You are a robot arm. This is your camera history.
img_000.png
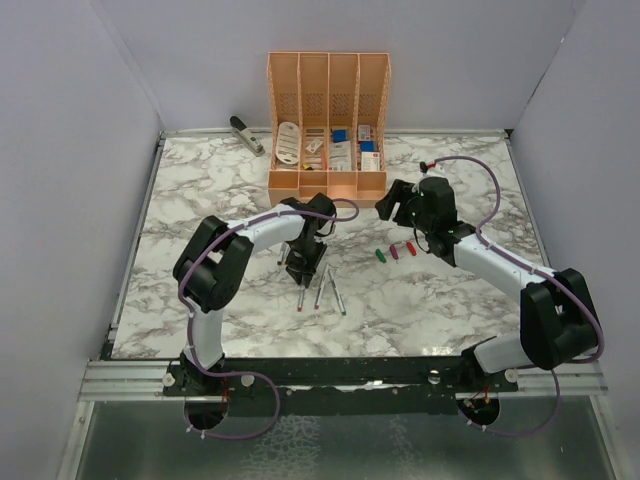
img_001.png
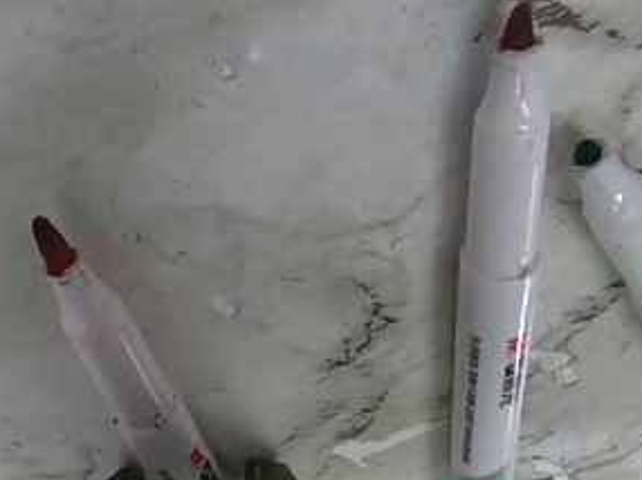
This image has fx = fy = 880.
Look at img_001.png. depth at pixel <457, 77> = 10.1 cm
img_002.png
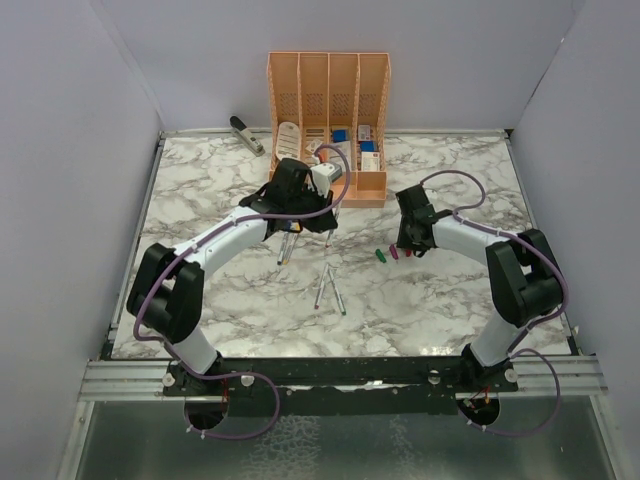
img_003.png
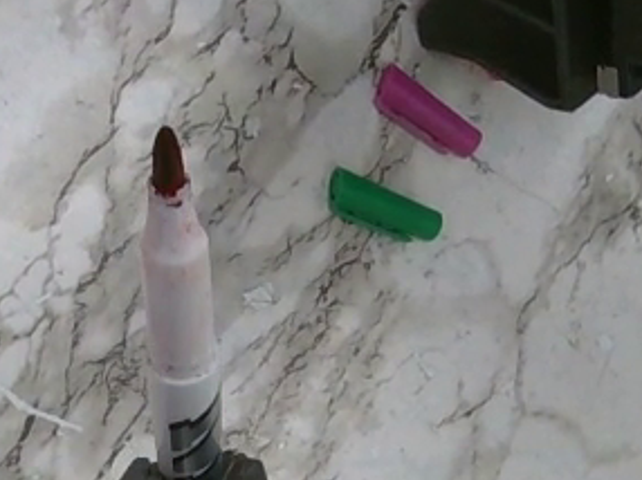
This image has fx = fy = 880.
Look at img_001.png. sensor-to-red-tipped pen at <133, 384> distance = 11.8 cm
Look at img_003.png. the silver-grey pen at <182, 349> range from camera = 10.8 cm
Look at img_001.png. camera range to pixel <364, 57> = 9.7 cm
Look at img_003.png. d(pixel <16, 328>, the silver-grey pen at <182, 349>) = 16.5 cm
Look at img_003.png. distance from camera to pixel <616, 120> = 36.1 cm
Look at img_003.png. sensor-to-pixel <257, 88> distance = 30.0 cm
